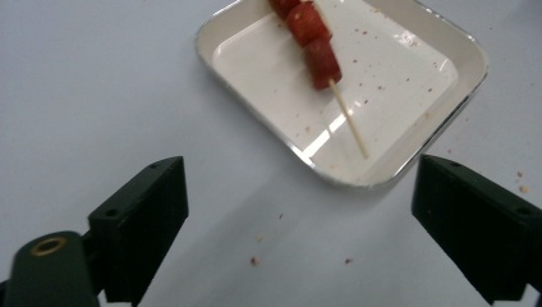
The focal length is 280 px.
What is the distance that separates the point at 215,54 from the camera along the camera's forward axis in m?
0.187

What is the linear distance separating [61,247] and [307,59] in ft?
0.516

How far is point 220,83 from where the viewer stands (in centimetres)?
18.0

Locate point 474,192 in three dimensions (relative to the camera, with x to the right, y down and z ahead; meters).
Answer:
(0.052, 0.010, 0.071)

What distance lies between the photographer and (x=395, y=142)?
16.6 centimetres

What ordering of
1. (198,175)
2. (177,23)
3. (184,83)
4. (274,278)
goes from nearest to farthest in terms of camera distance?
(274,278) → (198,175) → (184,83) → (177,23)

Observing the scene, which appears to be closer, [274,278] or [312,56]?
[274,278]

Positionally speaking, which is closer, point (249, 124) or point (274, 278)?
point (274, 278)

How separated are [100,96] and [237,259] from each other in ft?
0.427

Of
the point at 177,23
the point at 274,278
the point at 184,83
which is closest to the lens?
the point at 274,278

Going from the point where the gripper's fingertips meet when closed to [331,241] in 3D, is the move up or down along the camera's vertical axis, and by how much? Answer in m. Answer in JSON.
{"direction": "down", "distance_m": 0.037}

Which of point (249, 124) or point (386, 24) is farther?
point (386, 24)

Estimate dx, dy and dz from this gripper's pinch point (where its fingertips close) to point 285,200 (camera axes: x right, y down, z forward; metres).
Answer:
(-0.002, 0.018, 0.037)

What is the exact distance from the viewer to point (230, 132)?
16.6 centimetres

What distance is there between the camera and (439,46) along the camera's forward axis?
0.199 m

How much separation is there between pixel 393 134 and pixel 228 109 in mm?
102

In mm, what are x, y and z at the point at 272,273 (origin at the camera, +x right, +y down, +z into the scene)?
(1, 58, 134)

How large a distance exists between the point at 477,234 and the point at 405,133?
10.8cm

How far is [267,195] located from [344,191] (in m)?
0.043

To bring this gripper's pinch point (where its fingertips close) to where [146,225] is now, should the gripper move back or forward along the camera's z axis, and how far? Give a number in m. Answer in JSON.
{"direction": "back", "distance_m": 0.042}

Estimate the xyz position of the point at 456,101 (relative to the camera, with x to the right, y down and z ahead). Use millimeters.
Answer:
(115, -32, 170)

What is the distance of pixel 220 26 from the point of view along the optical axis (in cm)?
18.6

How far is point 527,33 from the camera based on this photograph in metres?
0.218

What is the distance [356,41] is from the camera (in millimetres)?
199

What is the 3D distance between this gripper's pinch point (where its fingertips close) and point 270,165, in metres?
0.046

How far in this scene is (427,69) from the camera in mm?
192

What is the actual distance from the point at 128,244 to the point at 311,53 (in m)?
0.148
